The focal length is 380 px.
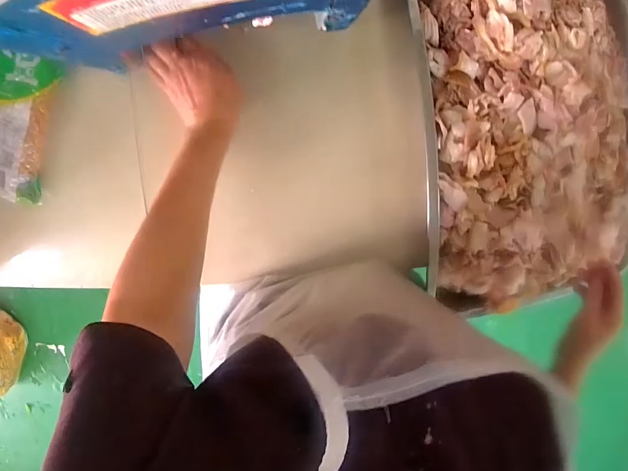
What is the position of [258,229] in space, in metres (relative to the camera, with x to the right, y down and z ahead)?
(-0.068, -0.007, 0.462)

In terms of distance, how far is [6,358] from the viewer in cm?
118.5

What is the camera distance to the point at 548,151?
40.8cm

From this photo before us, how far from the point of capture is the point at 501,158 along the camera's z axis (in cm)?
40.9

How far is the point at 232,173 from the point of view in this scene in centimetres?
44.3

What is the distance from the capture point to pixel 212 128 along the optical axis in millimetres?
356

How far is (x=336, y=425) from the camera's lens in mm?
145

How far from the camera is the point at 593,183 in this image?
443 millimetres

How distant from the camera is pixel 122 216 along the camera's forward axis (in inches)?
17.66

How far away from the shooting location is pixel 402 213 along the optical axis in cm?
46.2
